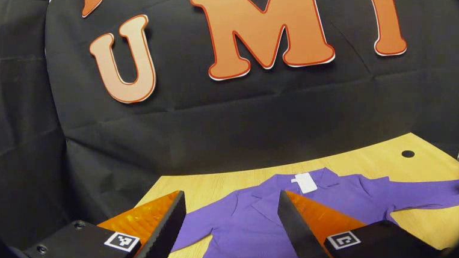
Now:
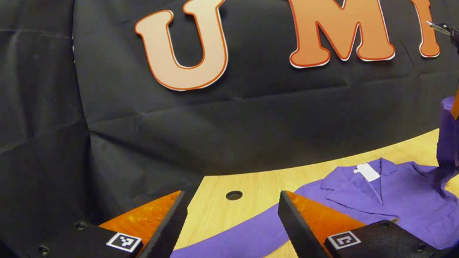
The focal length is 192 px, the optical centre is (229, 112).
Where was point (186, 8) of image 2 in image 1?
[121, 31]
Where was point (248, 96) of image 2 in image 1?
[178, 107]
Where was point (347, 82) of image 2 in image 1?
[275, 91]
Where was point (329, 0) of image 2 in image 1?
[250, 5]
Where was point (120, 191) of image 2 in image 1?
[92, 188]
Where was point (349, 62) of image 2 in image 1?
[275, 70]
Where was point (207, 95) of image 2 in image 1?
[148, 106]
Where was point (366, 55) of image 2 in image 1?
[295, 61]
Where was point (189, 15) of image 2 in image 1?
[123, 37]
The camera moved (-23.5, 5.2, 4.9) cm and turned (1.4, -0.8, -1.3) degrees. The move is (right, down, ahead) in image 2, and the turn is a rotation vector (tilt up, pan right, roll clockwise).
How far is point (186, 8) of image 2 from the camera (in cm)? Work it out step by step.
In image 1: (121, 31)
Lens distortion: too large to triangulate
Depth: about 53.2 cm
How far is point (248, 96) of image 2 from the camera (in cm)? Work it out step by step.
In image 1: (178, 107)
Lens distortion: small
With the camera's turn undone = (178, 107) rotated by (-1.4, 0.8, 1.3) degrees = (181, 111)
Disparity in x = 181 - 248 = -67 px
Pixels from centre = 181 - 229 = -48 px
Depth = (focal length * move right - pixels from centre * move ahead) / disparity = (192 * (-23.5) - (-48) * 4.9) / (-67) = (-4512 - (-235.2)) / (-67) = -4276.8 / (-67) = 63.8 cm
